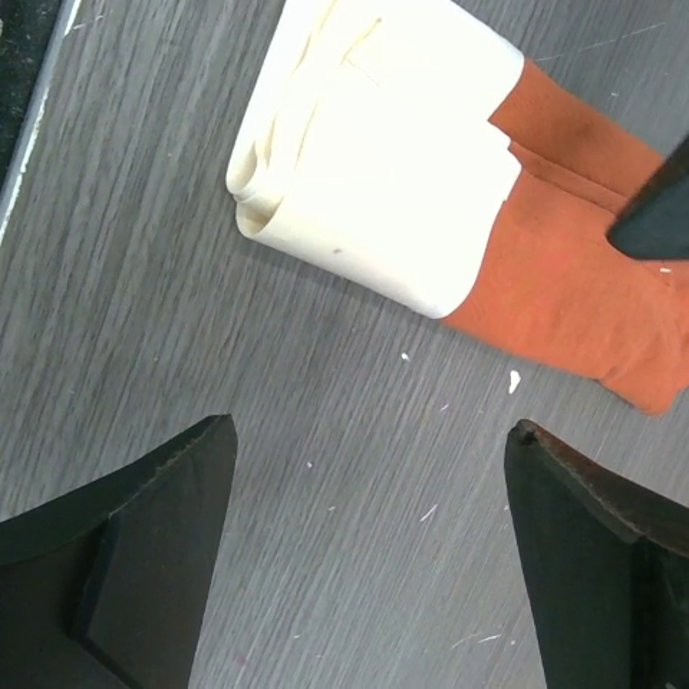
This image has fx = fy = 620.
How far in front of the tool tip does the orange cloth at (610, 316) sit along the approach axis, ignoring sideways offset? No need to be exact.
The along-axis distance from the fingertips to the orange cloth at (610, 316) works out to 9 cm.
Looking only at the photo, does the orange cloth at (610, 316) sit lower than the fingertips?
No.
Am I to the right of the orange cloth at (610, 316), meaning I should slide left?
no
